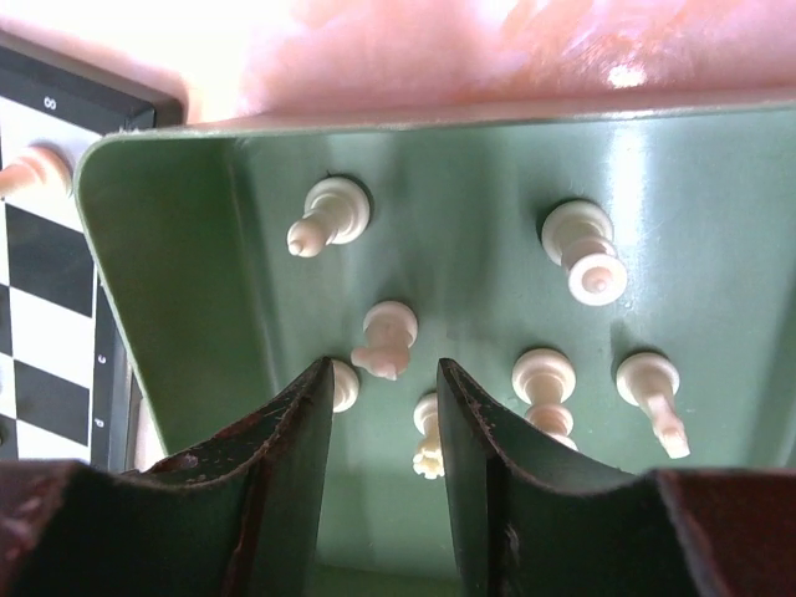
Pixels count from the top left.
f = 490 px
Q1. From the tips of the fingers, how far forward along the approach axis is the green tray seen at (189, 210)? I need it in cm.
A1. 2.3 centimetres

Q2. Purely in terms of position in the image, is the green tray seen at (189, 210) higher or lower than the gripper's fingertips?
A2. higher

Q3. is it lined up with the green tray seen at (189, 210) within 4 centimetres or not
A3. no

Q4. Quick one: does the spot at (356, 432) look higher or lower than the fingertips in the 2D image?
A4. lower

